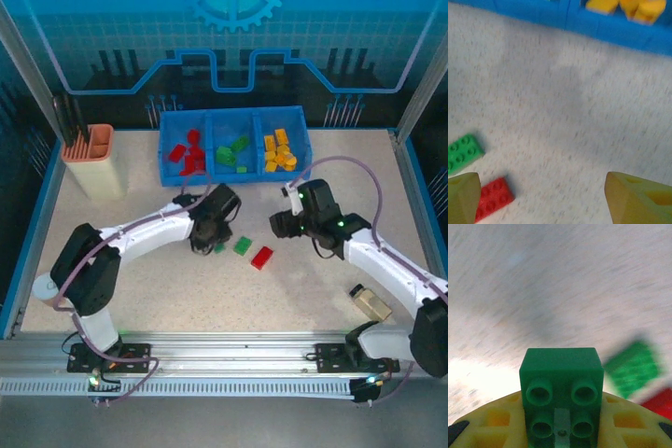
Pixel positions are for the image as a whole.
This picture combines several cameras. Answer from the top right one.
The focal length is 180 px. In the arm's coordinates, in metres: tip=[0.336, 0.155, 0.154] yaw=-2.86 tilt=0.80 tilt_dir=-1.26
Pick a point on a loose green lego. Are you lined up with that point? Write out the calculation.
Loose green lego: pixel (460, 153)
Spot straight below the gripper: (545, 179)
Offset right in the image ≈ -0.103 m
Offset up in the image ≈ 0.031 m
Image right, in the arm's axes = (cos(yaw), sin(yaw)) = (cos(-2.86), sin(-2.86)) = (-0.961, -0.278)
Image up, in the arm's axes = (-sin(yaw), cos(yaw)) = (0.278, -0.961)
Move = offset right · image right + offset up · image up = -0.103 · (-0.961, -0.278) + 0.031 · (0.278, -0.961) = (0.108, -0.001) m
Target = tip + move = (0.336, 0.155) + (0.108, -0.001) = (0.444, 0.154) m
Distance to move = √(0.108² + (-0.001)²) = 0.108 m
Lined up (within 0.02 m)? 0.108 ≥ 0.02, so no
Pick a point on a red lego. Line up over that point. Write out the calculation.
Red lego: pixel (493, 197)
Spot straight below the gripper: (545, 179)
Offset right in the image ≈ -0.060 m
Offset up in the image ≈ -0.019 m
Image right, in the arm's axes = (cos(yaw), sin(yaw)) = (cos(-2.86), sin(-2.86)) = (-0.961, -0.278)
Image up, in the arm's axes = (-sin(yaw), cos(yaw)) = (0.278, -0.961)
Move = offset right · image right + offset up · image up = -0.060 · (-0.961, -0.278) + (-0.019) · (0.278, -0.961) = (0.052, 0.035) m
Target = tip + move = (0.336, 0.155) + (0.052, 0.035) = (0.388, 0.190) m
Distance to move = √(0.052² + 0.035²) = 0.063 m
Lined up already (within 0.02 m)? 0.063 ≥ 0.02, so no
